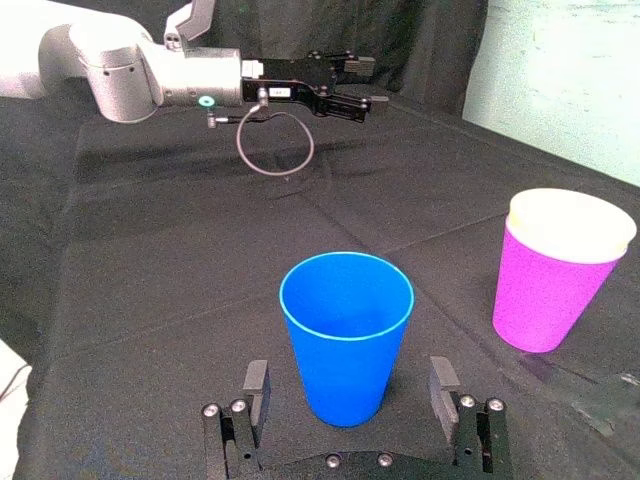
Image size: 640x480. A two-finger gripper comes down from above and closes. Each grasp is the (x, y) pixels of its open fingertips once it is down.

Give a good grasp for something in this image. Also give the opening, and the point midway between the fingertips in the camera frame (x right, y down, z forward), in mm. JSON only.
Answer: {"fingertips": [[263, 330], [429, 335]], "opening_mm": 85, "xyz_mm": [11, 45, 204]}

